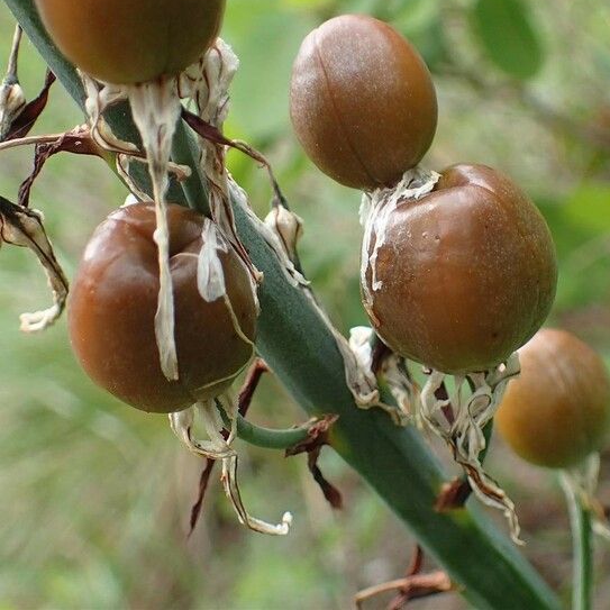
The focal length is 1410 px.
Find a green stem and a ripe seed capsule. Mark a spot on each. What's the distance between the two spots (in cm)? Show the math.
Green stem: pixel (264, 433), depth ≈ 12.3 cm
Ripe seed capsule: pixel (462, 273), depth ≈ 11.6 cm
Gap in the image plane ≈ 2.2 cm
Depth gap = 12.3 − 11.6 = 0.7 cm
Total distance = √(gap in the image plane² + depth gap²) = √(2.2² + 0.7²) = 2.3 cm
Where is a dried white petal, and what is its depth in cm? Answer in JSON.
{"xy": [157, 153], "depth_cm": 10.6}
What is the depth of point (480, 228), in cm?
11.6
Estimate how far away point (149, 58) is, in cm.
10.4
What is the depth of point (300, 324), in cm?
12.8
